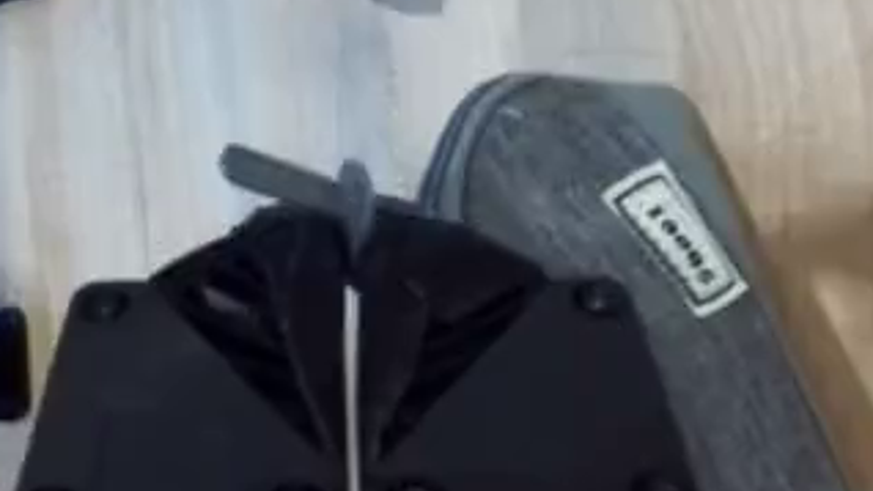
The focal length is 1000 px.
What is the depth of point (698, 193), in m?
0.246
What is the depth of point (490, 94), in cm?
24.1
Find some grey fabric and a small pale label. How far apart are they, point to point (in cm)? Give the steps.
Grey fabric: pixel (547, 138), depth ≈ 23.8 cm
Small pale label: pixel (646, 196), depth ≈ 23.9 cm
Offset in the image plane ≈ 2.8 cm
Depth offset = 23.9 − 23.8 = 0.1 cm
Distance = √(offset in the image plane² + depth offset²) = √(2.8² + 0.1²) = 2.8 cm
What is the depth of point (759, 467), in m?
0.227
